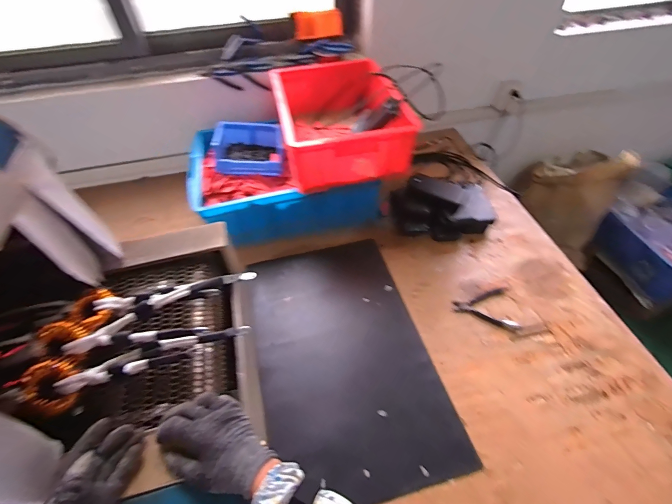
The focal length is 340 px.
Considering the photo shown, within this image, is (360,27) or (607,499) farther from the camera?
(360,27)

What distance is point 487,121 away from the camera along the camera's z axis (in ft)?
4.057

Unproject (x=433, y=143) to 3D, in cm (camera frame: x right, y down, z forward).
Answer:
(34.0, -38.0, 118.4)

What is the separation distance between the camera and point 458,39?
41.43 inches

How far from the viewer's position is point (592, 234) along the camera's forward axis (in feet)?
4.825

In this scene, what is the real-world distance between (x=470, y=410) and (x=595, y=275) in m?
1.317

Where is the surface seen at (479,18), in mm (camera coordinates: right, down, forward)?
(431, -700, 1015)

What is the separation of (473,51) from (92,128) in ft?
4.316

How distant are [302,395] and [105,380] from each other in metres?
0.360

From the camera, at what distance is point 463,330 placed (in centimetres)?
75.8

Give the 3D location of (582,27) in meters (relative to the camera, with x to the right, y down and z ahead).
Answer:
(0.807, -0.733, 1.109)

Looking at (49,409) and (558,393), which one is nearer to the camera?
(49,409)

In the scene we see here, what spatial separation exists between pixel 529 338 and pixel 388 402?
1.128 feet

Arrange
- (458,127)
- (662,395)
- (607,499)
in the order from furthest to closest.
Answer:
(458,127)
(662,395)
(607,499)

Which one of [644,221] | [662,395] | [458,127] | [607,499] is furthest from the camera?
[644,221]

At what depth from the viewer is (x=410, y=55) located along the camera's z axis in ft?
3.535

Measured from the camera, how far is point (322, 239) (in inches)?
36.71

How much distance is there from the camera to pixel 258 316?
2.564 ft

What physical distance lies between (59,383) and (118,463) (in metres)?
0.135

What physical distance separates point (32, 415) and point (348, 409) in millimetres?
484

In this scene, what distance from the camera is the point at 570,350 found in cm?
72.4

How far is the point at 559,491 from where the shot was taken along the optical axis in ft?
1.825
